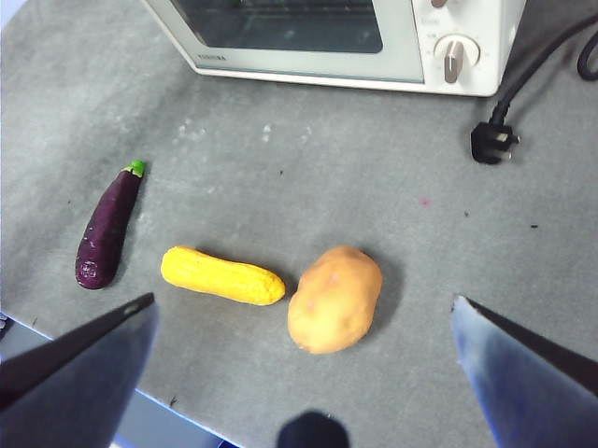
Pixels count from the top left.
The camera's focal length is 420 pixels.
- Which side of the yellow corn cob, left or right from the camera's view, is nearer to the potato for a hand to reach in?
- Right.
- Printed on a clear overhead transparency and flipped over, which side of the yellow corn cob would the potato show up on, left or right?
- Left.
- Suppose the image is cut in two down the middle and only the left piece is saved. Is the purple eggplant in the saved piece?
- Yes.
- Would a rule saying the gripper must be to the right of the purple eggplant, in the camera's view, be satisfied?
- Yes.
